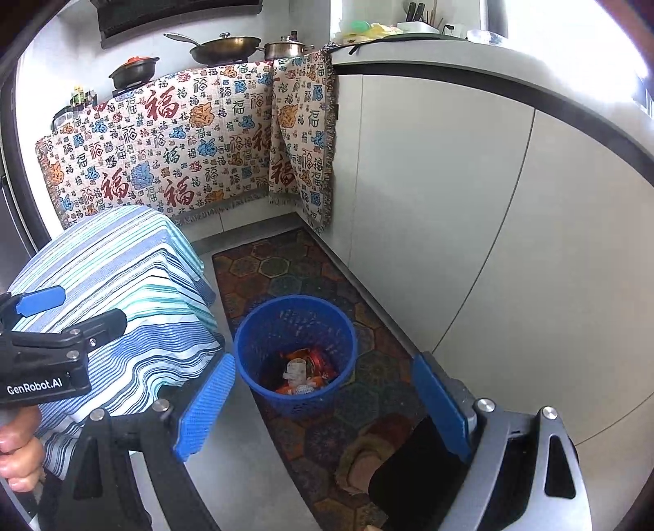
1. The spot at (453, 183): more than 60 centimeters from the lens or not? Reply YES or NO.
NO
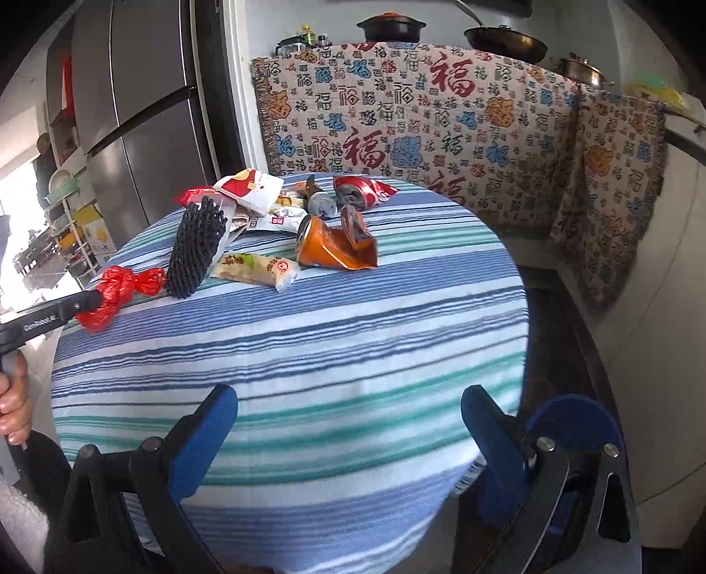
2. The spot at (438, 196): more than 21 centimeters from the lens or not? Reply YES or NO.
YES
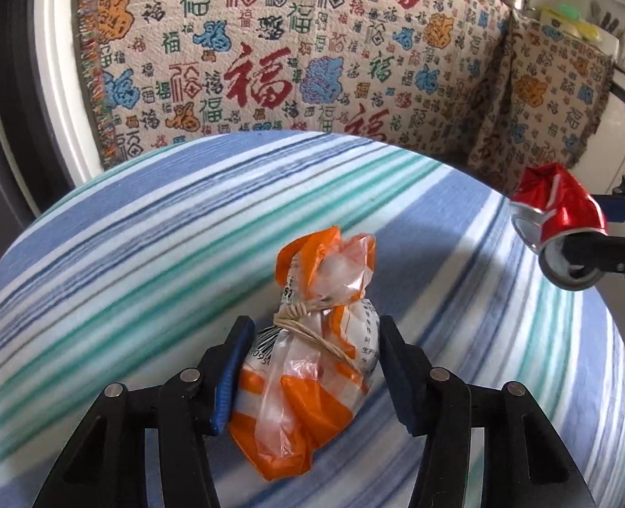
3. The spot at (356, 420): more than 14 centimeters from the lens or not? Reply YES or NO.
NO
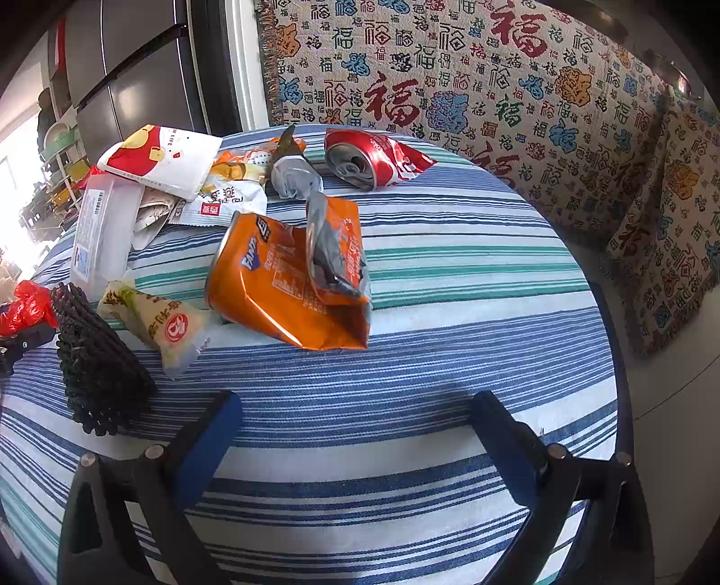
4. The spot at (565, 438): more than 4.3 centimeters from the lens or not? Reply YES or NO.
YES
